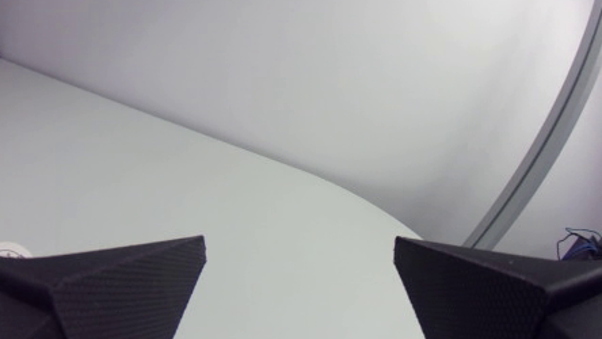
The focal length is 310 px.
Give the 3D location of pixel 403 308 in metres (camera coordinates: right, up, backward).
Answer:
(0.178, -0.244, -0.481)

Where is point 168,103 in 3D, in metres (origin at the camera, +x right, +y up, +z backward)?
(-0.329, 0.162, -0.708)

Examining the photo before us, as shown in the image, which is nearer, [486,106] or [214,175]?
[214,175]

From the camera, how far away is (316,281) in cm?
47.1

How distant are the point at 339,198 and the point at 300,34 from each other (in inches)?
15.30

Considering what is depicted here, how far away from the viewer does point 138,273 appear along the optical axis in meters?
0.068

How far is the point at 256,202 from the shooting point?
591mm

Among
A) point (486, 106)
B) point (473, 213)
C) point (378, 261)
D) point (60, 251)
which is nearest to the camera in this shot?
point (60, 251)

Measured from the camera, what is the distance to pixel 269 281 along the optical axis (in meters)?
0.436

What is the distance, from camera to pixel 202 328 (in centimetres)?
32.4

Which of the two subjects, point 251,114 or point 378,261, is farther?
point 251,114

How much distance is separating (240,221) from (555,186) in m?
1.059

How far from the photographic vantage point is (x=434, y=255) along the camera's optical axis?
0.086 m

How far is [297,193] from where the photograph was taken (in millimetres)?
680

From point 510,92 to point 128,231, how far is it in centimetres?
92.8

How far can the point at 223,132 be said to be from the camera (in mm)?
747

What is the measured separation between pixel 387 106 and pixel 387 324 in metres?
0.493
